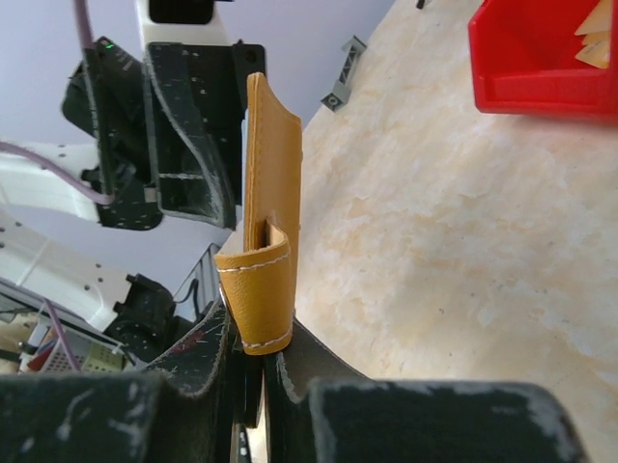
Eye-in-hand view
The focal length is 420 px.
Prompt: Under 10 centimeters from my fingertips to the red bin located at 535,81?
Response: no

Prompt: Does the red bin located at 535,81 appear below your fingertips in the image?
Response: no

